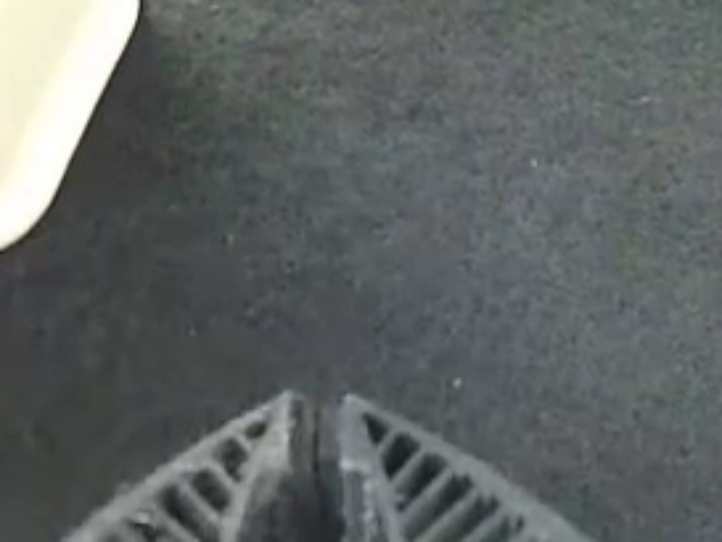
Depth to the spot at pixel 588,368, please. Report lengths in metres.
That's 0.179 metres.

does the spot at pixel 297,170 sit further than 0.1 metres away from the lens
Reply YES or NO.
YES

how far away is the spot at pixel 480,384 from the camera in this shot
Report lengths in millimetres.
About 178 millimetres.

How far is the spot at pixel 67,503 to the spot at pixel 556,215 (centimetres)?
It comes to 8.5 centimetres.

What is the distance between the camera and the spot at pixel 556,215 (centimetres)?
19.0 centimetres or so.

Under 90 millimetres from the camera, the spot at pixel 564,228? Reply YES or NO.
NO

